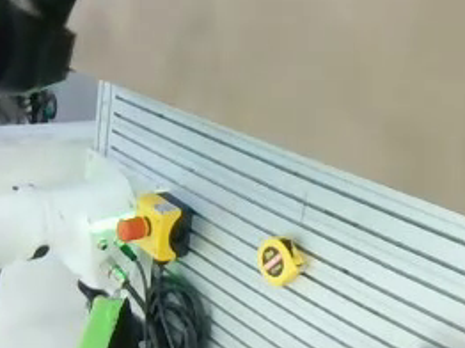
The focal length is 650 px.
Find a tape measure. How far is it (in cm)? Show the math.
Pixel: (279, 258)
Endpoints: (265, 240), (292, 280)
Span in pixels = sqrt((292 - 265)^2 + (280 - 240)^2) = 48 px
True span: about 6.2 cm
Distance = focal length * true span / span in pixels = 650 * 6.2 / 48 = 84.0 cm
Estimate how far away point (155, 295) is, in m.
0.99
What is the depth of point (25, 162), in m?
2.02
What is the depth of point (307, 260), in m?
0.79
